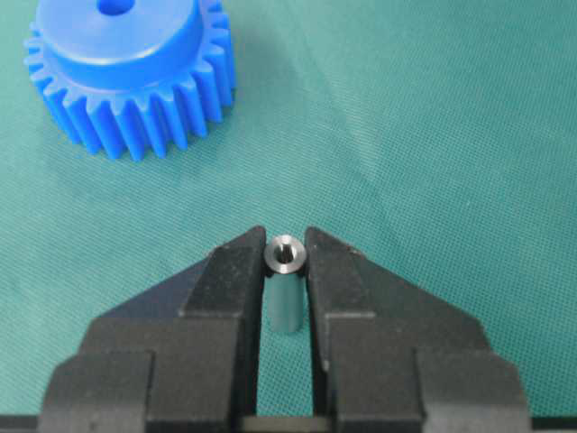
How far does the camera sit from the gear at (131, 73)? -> Estimated at 205 mm.
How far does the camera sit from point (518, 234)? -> Estimated at 210 mm.
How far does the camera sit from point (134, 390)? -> Estimated at 78 mm.
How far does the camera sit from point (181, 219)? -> Estimated at 219 mm.
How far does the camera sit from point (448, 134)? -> Estimated at 234 mm.
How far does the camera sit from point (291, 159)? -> Estimated at 231 mm.
